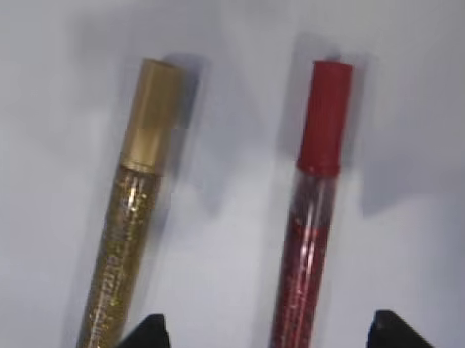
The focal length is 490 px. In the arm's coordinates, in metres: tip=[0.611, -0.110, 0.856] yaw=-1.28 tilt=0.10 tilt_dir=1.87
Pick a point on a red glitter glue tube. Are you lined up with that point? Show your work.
Red glitter glue tube: pixel (302, 247)
Going straight down, the gripper lands at: (277, 232)
Gap right in the picture ≈ 0.008 m
Gap up in the picture ≈ 0.000 m
Picture right, in the arm's axes = (cos(yaw), sin(yaw)) = (cos(-1.28), sin(-1.28)) = (0.287, -0.958)
Picture up, in the arm's axes = (-sin(yaw), cos(yaw)) = (0.958, 0.287)
Move = gap right * picture right + gap up * picture up = 0.008 * (0.287, -0.958) + 0.000 * (0.958, 0.287) = (0.002, -0.008) m
New position = tip + move = (0.611, -0.110) + (0.002, -0.008) = (0.613, -0.118) m
Distance to move = sqrt(0.002^2 + (-0.008)^2) = 0.008 m
Lined up (within 0.02 m)? 0.008 < 0.02, so yes
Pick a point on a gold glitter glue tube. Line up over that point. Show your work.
Gold glitter glue tube: pixel (127, 226)
Going straight down, the gripper lands at: (277, 232)
Gap right in the picture ≈ -0.048 m
Gap up in the picture ≈ 0.005 m
Picture right, in the arm's axes = (cos(yaw), sin(yaw)) = (cos(-1.28), sin(-1.28)) = (0.287, -0.958)
Picture up, in the arm's axes = (-sin(yaw), cos(yaw)) = (0.958, 0.287)
Move = gap right * picture right + gap up * picture up = -0.048 * (0.287, -0.958) + 0.005 * (0.958, 0.287) = (-0.009, 0.047) m
New position = tip + move = (0.611, -0.110) + (-0.009, 0.047) = (0.602, -0.063) m
Distance to move = sqrt((-0.009)^2 + 0.047^2) = 0.048 m
Lined up before the move (within 0.02 m)? 0.048 >= 0.02, so no
